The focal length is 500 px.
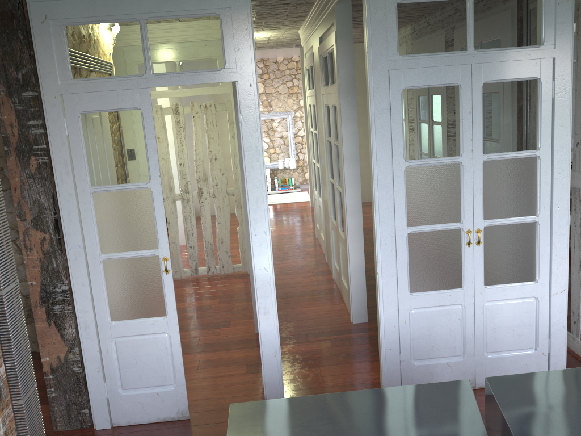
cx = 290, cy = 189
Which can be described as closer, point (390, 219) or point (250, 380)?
point (390, 219)

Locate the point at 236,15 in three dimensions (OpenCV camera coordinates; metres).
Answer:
(-0.31, -1.02, 2.93)

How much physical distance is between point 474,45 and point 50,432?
370 centimetres

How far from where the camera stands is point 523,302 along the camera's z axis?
338cm

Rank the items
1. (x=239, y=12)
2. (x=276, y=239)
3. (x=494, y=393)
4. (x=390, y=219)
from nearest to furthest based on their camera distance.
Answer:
(x=494, y=393)
(x=239, y=12)
(x=390, y=219)
(x=276, y=239)

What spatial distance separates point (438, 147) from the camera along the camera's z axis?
10.4 feet

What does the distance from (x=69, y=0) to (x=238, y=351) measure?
2915mm

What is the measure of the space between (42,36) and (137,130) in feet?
2.43

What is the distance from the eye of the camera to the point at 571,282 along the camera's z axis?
377 centimetres

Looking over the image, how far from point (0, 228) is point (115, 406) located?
2082 mm

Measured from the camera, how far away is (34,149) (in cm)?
302

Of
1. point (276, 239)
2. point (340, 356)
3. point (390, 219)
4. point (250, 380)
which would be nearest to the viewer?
point (390, 219)

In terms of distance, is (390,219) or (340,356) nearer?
(390,219)

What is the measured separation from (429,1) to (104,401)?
10.7ft

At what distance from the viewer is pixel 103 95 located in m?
2.97

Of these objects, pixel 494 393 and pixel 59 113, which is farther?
pixel 59 113

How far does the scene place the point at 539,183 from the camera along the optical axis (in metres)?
3.24

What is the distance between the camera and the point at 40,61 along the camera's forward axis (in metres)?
2.91

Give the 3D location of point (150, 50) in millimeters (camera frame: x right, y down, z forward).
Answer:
(-824, -823, 2961)

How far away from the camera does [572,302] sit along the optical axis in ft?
12.4

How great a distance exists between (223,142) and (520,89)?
6.82 metres

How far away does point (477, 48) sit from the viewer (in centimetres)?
307

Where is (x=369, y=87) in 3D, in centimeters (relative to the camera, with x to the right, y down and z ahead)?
(48, -63, 307)
